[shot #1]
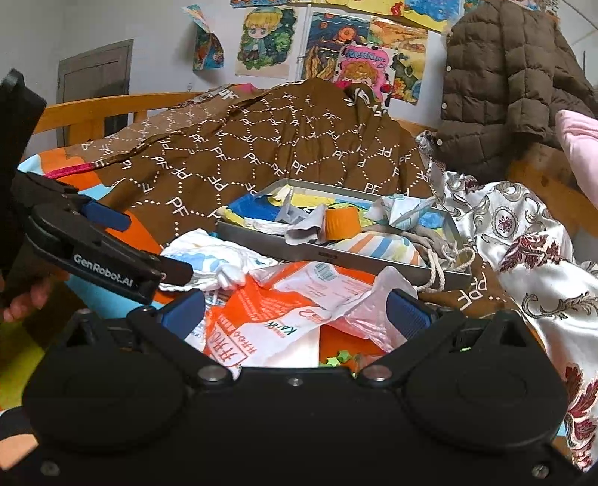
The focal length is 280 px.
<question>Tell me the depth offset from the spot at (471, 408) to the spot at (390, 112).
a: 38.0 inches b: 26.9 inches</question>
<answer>a: 38.0 inches</answer>
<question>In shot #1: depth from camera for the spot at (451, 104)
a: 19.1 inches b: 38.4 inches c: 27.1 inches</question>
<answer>c: 27.1 inches</answer>
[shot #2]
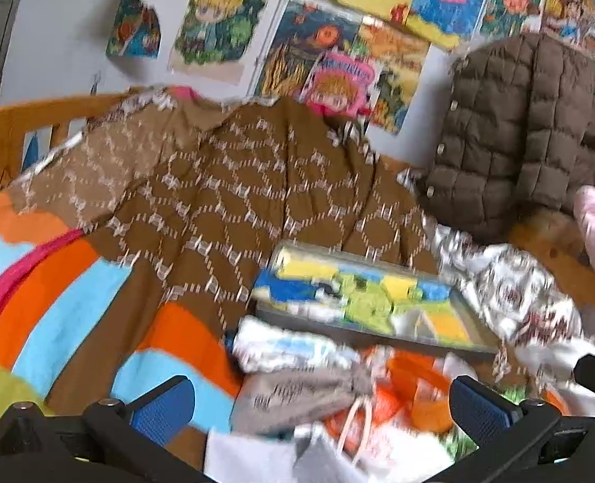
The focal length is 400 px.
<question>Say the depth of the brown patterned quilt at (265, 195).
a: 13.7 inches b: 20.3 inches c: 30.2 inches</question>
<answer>c: 30.2 inches</answer>
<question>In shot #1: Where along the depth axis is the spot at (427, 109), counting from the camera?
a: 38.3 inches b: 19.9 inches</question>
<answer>a: 38.3 inches</answer>
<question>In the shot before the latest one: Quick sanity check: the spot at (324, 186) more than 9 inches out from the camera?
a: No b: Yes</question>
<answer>b: Yes</answer>
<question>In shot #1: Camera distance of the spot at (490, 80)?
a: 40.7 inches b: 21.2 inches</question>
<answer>b: 21.2 inches</answer>
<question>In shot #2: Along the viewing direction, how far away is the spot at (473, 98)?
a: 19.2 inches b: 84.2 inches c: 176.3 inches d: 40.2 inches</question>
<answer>d: 40.2 inches</answer>
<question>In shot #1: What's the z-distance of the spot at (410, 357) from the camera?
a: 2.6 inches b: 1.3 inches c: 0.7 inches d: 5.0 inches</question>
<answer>a: 2.6 inches</answer>
